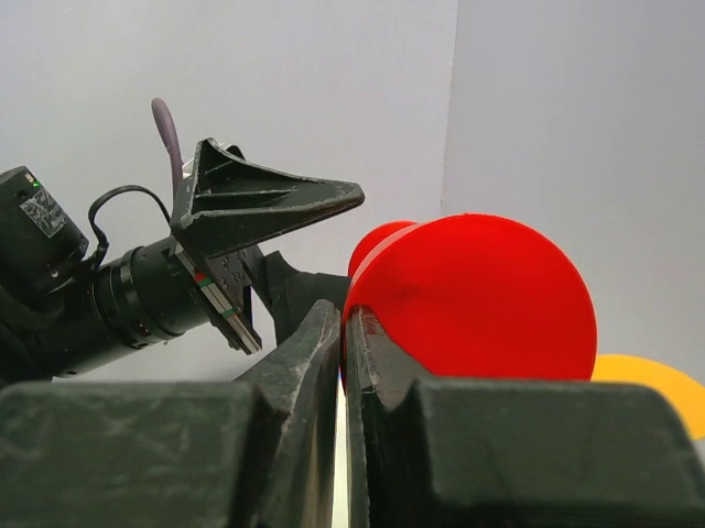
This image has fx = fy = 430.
Question: Would you say pixel (x=651, y=171) sits under 10 in away from the camera? Answer yes or no.
Answer: no

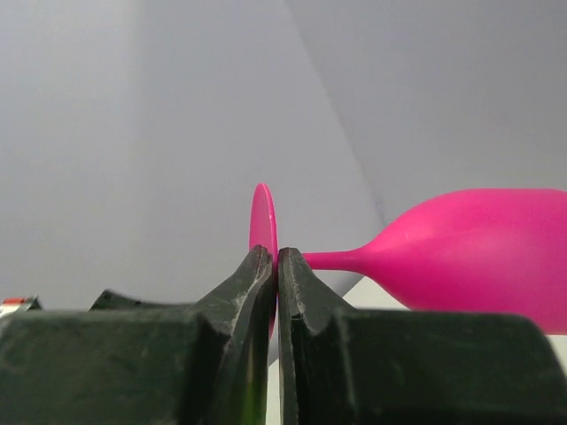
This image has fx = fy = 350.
Question: Would you say pixel (x=54, y=103) sits under 10 in away from the camera? Answer yes or no.
Answer: no

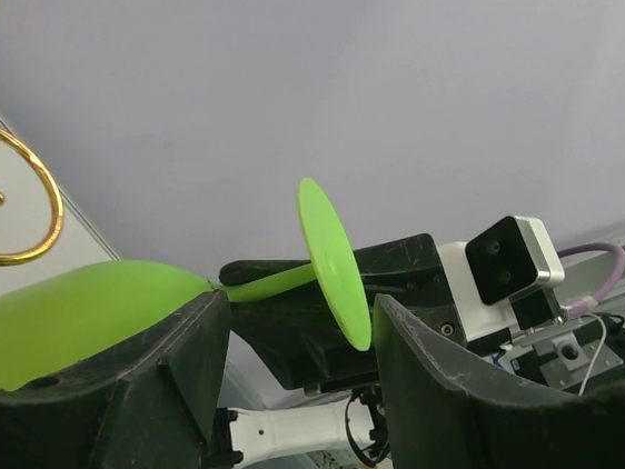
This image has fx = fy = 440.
Question: Would you say pixel (x=118, y=326) sits under 4 in away from the camera? Answer yes or no.
Answer: no

